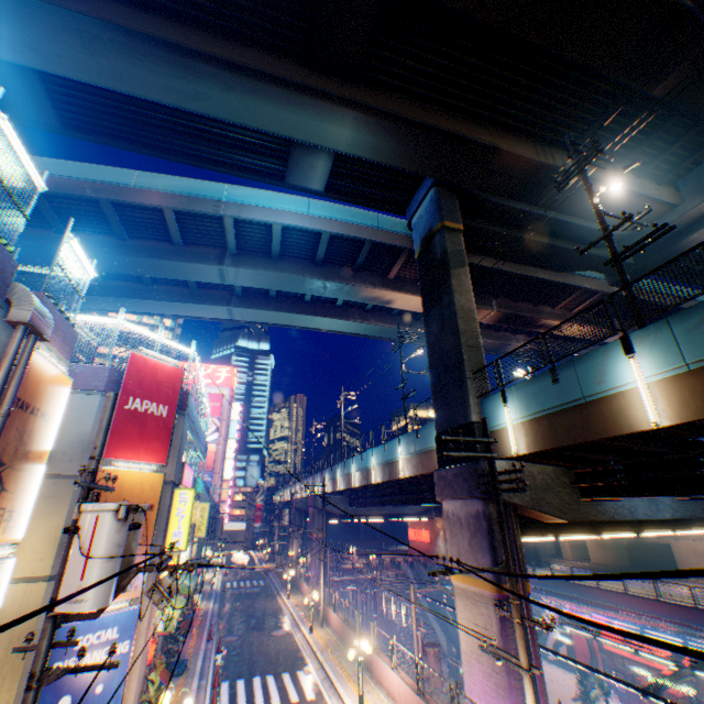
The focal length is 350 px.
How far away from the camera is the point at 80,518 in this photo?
6242mm

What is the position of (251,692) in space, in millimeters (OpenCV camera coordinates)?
(-4705, 15913, 16453)

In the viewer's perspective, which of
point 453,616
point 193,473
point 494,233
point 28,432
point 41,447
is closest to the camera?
point 28,432

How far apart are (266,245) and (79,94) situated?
38.6ft

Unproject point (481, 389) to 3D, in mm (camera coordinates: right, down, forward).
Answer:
(5588, 1641, 15219)

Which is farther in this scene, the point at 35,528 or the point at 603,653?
the point at 603,653

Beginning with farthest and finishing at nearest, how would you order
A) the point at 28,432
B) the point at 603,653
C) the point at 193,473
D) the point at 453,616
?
1. the point at 453,616
2. the point at 603,653
3. the point at 193,473
4. the point at 28,432

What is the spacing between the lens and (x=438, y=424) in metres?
17.2

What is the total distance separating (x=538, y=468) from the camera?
46.4 ft

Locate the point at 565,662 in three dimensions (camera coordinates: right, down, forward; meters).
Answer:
(19.47, 28.28, 32.03)

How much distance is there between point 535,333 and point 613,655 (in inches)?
1100

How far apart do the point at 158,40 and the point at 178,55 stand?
741 mm

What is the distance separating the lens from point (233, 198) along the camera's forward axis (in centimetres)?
2272

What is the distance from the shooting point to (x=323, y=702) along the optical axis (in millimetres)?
15516

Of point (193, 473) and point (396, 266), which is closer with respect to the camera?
point (193, 473)

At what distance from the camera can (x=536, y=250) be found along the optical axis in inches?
926

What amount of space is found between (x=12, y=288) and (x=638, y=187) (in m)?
29.1

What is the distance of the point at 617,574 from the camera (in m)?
2.46

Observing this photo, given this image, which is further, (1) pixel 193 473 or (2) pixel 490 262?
(2) pixel 490 262

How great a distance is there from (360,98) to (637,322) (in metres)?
14.6

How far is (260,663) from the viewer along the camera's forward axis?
19.5 meters

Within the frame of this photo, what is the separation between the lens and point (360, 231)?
24.4 metres

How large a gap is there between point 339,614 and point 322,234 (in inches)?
1016
